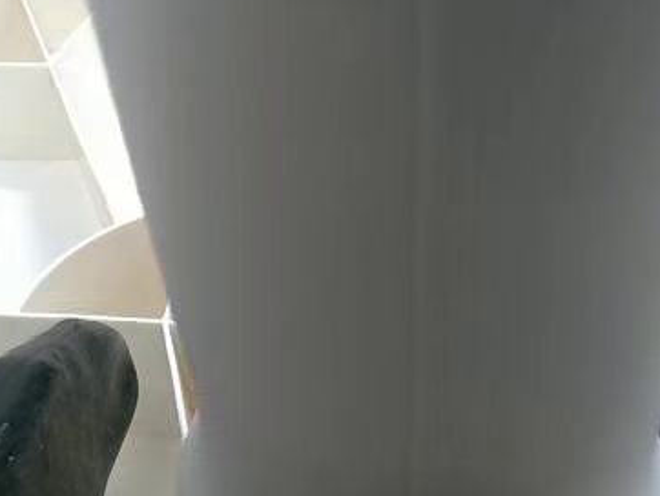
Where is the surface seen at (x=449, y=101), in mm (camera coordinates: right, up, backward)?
(7, 8, -42)

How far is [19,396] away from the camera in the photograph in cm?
6.9

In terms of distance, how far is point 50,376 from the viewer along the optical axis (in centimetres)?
7.3

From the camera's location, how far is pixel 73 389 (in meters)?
0.076

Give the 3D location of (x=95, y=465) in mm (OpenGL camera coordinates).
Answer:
(-26, -24, -79)

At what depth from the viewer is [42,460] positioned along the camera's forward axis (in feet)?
0.216

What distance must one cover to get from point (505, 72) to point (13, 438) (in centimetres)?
5.2

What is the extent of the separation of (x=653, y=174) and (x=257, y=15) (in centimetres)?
2.6

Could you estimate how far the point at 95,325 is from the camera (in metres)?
0.097

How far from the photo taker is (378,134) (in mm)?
43

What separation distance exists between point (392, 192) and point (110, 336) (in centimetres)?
6.1

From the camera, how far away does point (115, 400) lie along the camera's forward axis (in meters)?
0.089

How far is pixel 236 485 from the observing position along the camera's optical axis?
2.48 inches

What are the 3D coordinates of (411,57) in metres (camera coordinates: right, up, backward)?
(0.004, 0.010, -0.041)

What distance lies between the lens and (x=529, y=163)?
0.044 meters

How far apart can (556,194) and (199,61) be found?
0.90 inches
